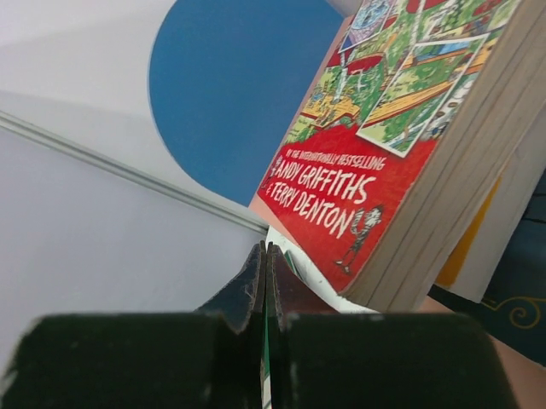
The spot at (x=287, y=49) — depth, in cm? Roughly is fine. 29 centimetres
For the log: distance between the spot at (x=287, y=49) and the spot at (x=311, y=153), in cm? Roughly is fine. 16 centimetres
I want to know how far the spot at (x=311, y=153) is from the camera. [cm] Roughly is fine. 17 centimetres
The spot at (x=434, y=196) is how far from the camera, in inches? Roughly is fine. 4 inches
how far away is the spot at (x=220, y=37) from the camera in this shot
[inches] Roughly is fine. 11 inches
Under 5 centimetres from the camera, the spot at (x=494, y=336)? nope
